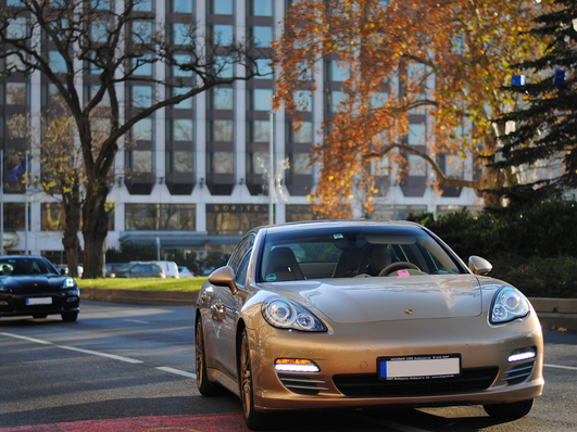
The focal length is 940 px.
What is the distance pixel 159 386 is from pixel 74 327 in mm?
9575

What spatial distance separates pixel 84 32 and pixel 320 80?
4341 cm

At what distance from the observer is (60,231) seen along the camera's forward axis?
72484mm

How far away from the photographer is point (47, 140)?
2084 inches

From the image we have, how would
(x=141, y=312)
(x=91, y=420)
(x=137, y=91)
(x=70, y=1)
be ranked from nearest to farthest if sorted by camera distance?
(x=91, y=420) → (x=141, y=312) → (x=70, y=1) → (x=137, y=91)

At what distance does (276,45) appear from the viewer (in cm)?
2786

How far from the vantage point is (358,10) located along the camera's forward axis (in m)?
29.6

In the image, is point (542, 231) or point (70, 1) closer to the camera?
point (542, 231)

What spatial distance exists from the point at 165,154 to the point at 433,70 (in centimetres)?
4936

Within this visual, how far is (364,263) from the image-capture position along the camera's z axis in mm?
6997

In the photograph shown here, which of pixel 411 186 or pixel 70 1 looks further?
pixel 411 186

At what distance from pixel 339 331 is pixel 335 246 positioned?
1665 mm

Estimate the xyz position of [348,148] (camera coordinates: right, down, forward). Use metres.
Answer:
(1.83, -2.07, 28.62)

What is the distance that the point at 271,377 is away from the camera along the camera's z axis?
575cm

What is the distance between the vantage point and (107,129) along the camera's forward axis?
5780cm

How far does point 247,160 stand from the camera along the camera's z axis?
76252 millimetres

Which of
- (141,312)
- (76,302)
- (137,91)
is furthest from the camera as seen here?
(137,91)

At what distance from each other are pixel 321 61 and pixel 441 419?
71804mm

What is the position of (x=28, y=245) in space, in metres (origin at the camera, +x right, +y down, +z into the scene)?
(-20.63, 2.38, 74.63)

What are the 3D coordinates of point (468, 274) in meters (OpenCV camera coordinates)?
(1.32, 0.43, 6.86)

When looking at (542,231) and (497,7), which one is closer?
(542,231)

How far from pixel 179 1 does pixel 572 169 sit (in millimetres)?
57005

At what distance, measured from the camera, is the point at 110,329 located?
56.4 ft
